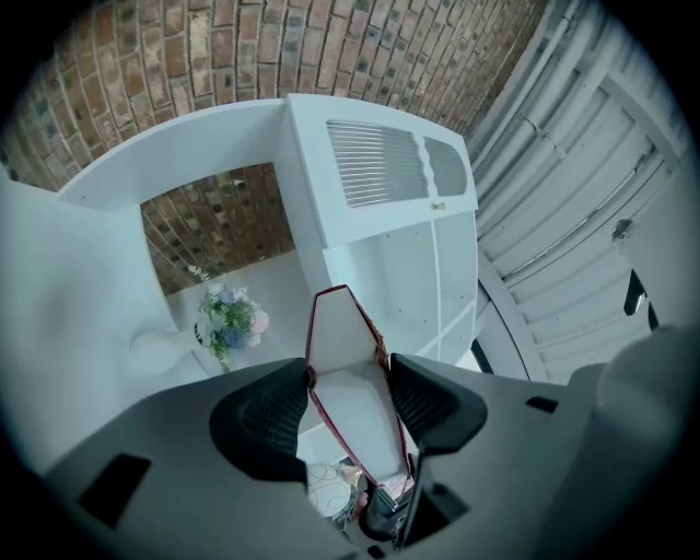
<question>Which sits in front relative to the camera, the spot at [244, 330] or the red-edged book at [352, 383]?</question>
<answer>red-edged book at [352, 383]</answer>
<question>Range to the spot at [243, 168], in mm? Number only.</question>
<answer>483</answer>
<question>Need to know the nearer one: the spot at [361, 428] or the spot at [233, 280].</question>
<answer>spot at [361, 428]</answer>
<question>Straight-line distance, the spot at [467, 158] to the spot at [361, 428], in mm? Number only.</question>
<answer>851</answer>
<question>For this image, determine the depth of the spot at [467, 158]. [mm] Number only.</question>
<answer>498</answer>
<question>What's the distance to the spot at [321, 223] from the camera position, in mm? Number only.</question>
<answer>277</answer>
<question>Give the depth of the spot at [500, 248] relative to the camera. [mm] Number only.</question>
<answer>1288</answer>
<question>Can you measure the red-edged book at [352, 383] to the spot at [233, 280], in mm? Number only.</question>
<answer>1060</answer>
